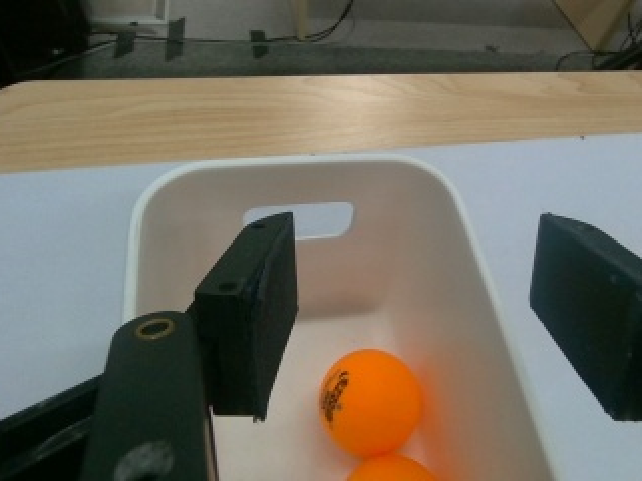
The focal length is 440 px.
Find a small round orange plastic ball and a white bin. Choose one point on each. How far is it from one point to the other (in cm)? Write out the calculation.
Small round orange plastic ball: pixel (370, 399), depth ≈ 16.3 cm
White bin: pixel (394, 279), depth ≈ 19.6 cm
Offset in the image plane ≈ 4.4 cm
Depth offset = 19.6 - 16.3 = 3.3 cm
Total distance = √(offset in the image plane² + depth offset²) = √(4.4² + 3.3²) = 5.5 cm
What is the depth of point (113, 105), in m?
0.30
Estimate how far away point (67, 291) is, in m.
0.21
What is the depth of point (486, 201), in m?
0.28
